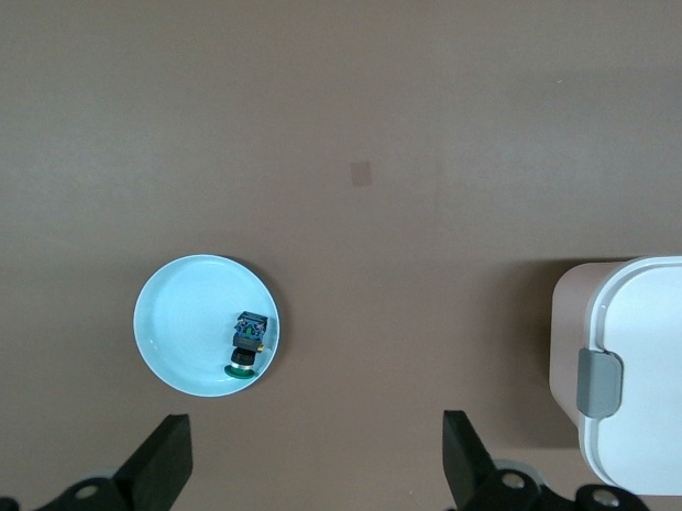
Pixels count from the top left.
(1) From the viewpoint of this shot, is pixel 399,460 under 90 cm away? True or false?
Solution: true
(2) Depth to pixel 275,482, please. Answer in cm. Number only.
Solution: 57.7
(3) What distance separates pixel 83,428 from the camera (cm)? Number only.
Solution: 57.6
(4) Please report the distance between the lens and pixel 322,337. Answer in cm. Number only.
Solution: 55.3
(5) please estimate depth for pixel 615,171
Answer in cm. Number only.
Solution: 51.8
